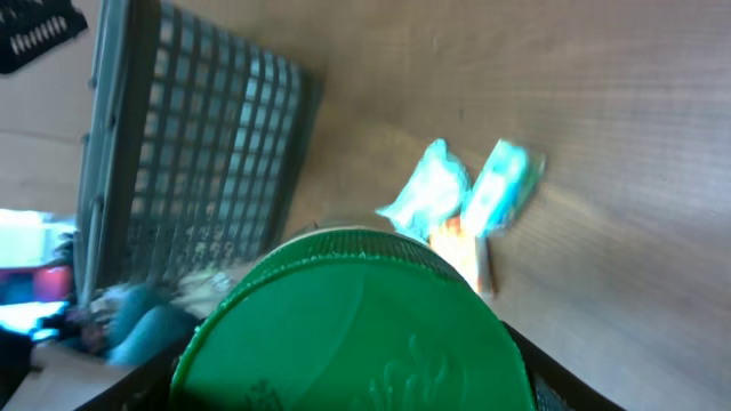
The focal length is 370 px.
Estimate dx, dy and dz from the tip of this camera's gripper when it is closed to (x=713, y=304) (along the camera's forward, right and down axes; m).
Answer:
(0.138, 0.223, 0.029)

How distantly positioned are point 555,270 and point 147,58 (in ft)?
1.54

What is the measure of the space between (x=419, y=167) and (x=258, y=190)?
0.30m

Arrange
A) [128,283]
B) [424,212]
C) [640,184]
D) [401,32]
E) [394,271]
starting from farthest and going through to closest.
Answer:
1. [128,283]
2. [401,32]
3. [424,212]
4. [640,184]
5. [394,271]

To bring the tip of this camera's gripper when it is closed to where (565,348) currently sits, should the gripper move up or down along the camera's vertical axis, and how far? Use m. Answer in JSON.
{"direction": "down", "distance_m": 0.082}

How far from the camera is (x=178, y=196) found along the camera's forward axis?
51.3cm

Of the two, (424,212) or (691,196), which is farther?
(424,212)

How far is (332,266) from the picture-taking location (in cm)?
6.7

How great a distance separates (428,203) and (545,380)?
316 millimetres

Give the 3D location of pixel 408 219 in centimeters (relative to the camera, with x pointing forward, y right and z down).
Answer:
(38.9, 4.8, 1.6)

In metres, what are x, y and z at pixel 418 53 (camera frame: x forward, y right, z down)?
(0.448, 0.068, -0.183)

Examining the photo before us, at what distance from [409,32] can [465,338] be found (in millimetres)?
464

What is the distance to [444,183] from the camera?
36.7 cm

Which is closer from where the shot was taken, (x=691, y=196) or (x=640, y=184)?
(x=691, y=196)

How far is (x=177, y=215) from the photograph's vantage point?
1.720 ft

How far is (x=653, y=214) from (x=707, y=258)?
0.04 m

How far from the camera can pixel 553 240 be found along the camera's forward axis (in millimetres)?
310

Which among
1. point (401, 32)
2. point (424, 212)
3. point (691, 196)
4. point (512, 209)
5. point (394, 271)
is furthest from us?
point (401, 32)

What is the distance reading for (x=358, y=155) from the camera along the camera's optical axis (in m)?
0.52

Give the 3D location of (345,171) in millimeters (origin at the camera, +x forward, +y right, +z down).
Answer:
(537, -24, -47)

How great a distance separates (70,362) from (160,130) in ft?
0.89

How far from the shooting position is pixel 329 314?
2.65 inches

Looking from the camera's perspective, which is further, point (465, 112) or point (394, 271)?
point (465, 112)

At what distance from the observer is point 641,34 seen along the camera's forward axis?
0.900 ft

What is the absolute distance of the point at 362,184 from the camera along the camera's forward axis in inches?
19.90

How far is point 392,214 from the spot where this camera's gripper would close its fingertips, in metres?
0.32

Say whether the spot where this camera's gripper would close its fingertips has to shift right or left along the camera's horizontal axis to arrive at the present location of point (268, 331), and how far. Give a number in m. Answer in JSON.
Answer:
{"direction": "left", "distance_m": 0.017}
